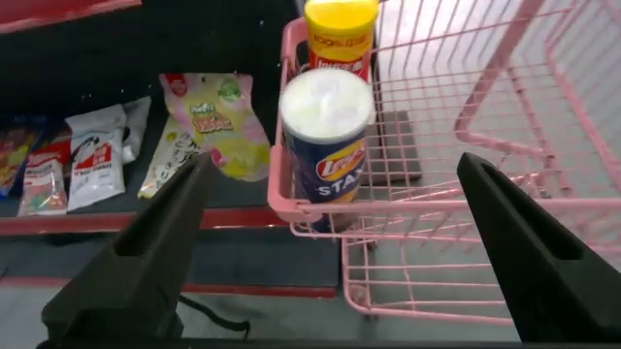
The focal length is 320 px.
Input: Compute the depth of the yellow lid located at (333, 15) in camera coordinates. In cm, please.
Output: 29.7 cm
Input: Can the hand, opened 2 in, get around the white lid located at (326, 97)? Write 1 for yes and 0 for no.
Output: 0
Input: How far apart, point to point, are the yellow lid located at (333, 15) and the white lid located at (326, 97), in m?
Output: 0.113 m
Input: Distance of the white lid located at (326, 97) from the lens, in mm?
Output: 234 mm
